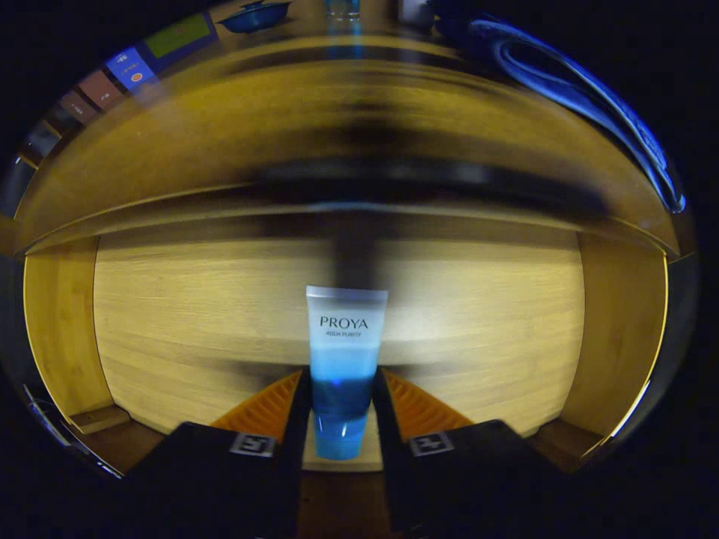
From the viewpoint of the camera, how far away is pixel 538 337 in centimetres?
12.8

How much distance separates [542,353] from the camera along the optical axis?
0.127m

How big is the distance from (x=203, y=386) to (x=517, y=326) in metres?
0.207

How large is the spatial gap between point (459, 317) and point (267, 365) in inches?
4.40

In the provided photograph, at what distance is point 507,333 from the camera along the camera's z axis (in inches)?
4.99

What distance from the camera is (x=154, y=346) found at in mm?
118

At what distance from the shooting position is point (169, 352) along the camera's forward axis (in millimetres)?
119

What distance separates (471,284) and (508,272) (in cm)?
2.7

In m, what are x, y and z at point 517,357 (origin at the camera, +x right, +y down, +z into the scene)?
(0.105, 0.064, 0.127)

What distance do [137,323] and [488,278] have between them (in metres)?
0.237

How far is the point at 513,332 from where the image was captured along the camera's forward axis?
0.127m

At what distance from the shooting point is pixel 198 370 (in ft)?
0.391

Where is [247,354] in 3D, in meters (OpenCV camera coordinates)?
(-0.063, 0.055, 0.121)

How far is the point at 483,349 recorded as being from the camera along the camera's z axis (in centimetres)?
12.6
